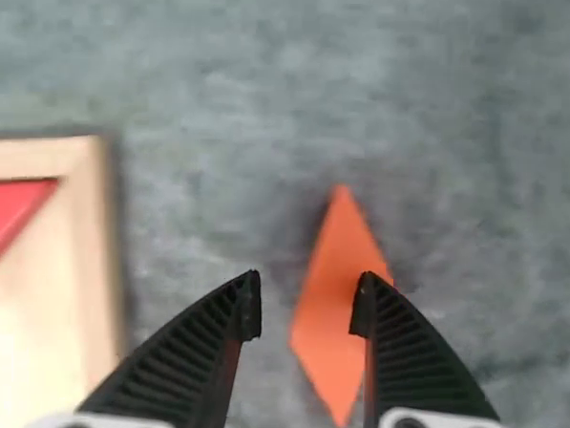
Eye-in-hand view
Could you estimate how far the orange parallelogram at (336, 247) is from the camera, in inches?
4.8 inches
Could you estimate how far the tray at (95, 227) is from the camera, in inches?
4.9 inches
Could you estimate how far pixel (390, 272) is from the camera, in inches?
5.3 inches
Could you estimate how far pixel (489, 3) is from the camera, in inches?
4.7 inches
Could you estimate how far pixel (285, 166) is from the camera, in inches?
5.1 inches
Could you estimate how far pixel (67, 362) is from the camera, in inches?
5.5 inches
